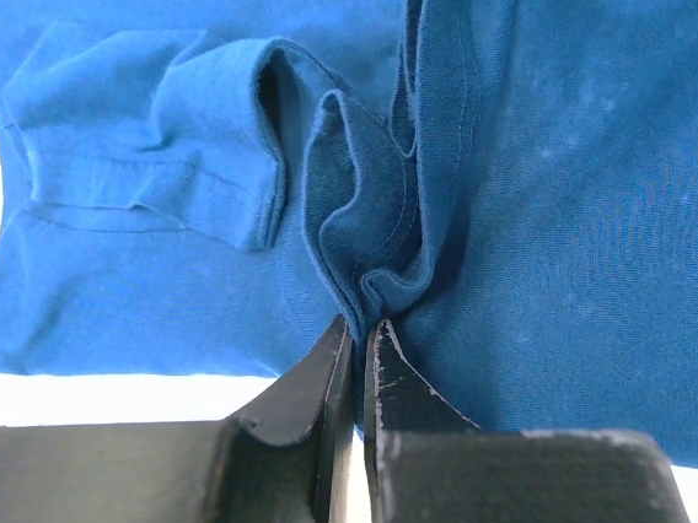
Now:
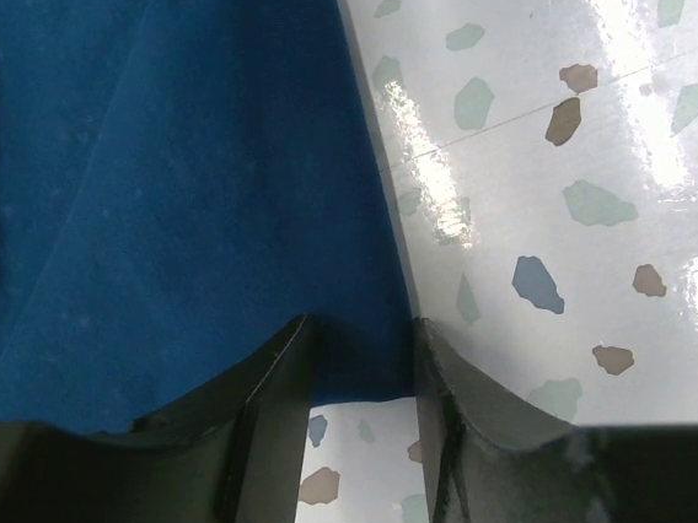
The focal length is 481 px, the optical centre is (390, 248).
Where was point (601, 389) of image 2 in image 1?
out of view
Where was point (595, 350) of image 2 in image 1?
out of view
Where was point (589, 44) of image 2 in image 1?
out of view
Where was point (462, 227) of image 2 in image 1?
out of view
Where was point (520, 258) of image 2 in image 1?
out of view
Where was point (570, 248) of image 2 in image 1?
out of view
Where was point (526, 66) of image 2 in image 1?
out of view
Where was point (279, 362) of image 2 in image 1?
on the gripper
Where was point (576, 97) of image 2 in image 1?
out of view
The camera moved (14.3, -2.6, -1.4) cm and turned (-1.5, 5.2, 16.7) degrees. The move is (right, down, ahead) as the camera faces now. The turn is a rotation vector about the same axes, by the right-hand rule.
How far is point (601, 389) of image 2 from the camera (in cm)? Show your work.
In image 1: out of view, so can't triangulate
Depth: about 14.0 cm
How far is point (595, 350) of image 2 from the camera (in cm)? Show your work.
In image 1: out of view, so can't triangulate
Depth: about 13.9 cm
